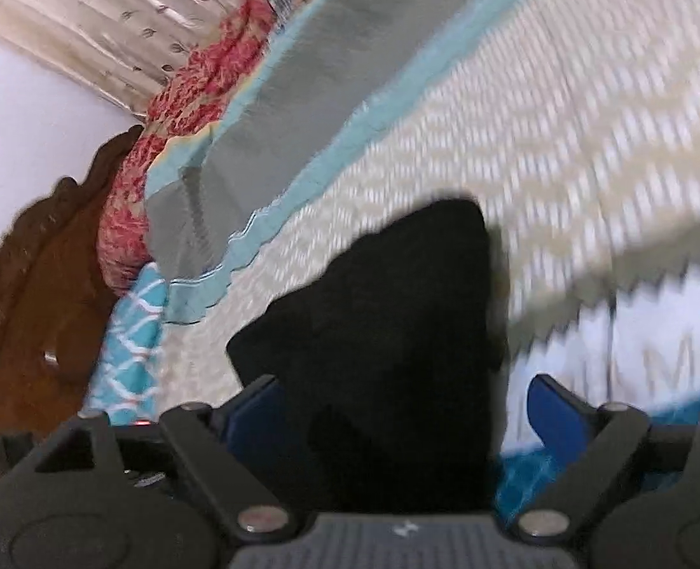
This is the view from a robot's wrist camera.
Along the viewing direction, how far away is the spot at (618, 296)?
15.0 centimetres
At which pixel can you see any bedspread, and how far away, in centimeters?
(667, 84), 15.7 centimetres
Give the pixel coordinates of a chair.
There isn't a chair in this view.
Where in the image do you see a carved wooden headboard, and how far from the camera (in centimeters)?
(19, 276), 102.2 centimetres
